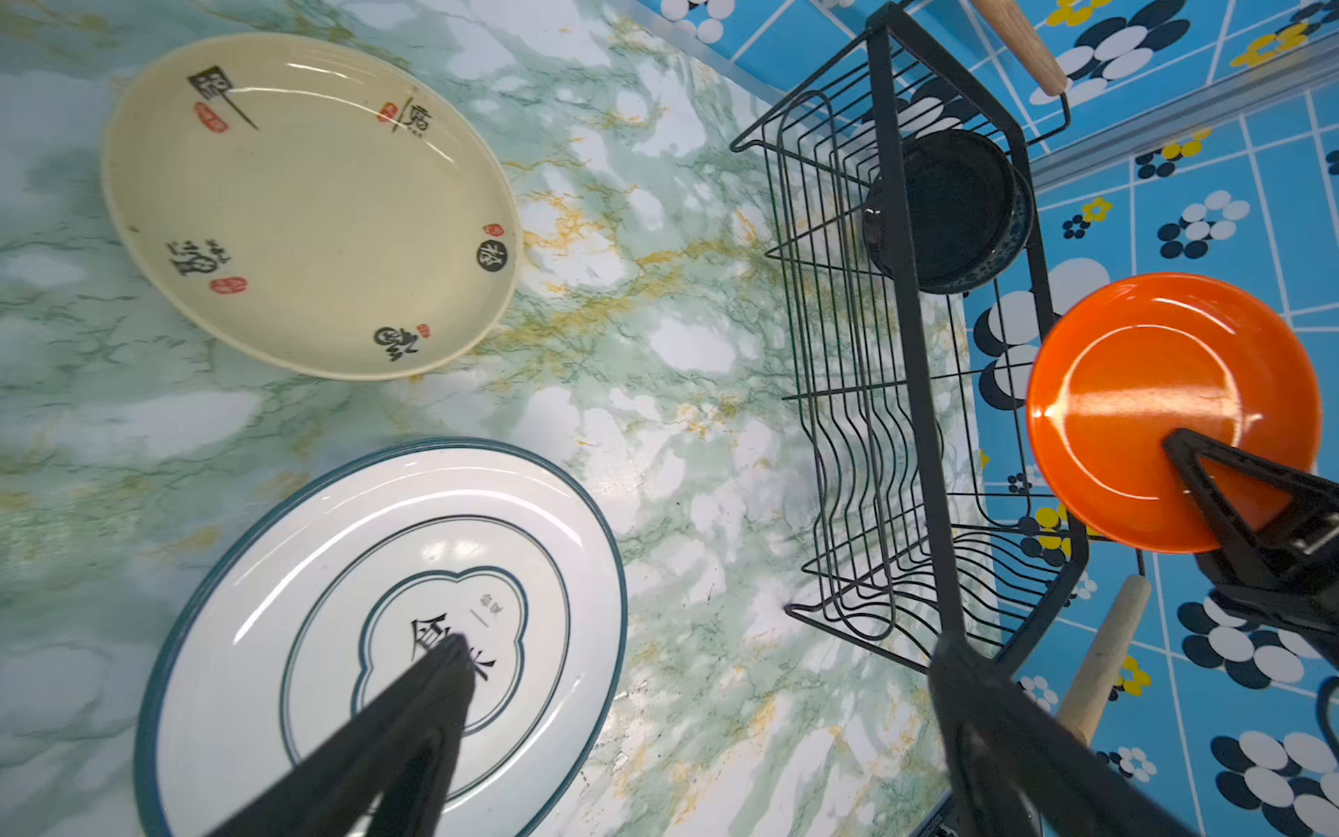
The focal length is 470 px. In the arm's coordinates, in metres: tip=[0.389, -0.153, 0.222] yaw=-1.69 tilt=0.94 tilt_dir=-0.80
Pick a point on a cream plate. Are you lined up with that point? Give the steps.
Cream plate: pixel (305, 202)
Going straight down, the gripper lands at: (455, 567)
Gap right in the image ≈ -0.077 m
Gap up in the image ≈ 0.162 m
Image right, in the arm's axes = (cos(yaw), sin(yaw)) = (cos(-1.69), sin(-1.69)) = (-0.119, -0.993)
Image up, in the arm's axes = (-sin(yaw), cos(yaw)) = (0.993, -0.119)
Move = gap right * image right + gap up * image up = -0.077 * (-0.119, -0.993) + 0.162 * (0.993, -0.119) = (0.170, 0.057) m
Goal = tip + move = (0.389, -0.153) + (0.170, 0.057) = (0.559, -0.096) m
Distance to move = sqrt(0.170^2 + 0.057^2) = 0.179 m
Lined up (within 0.02 m)? 0.179 >= 0.02, so no
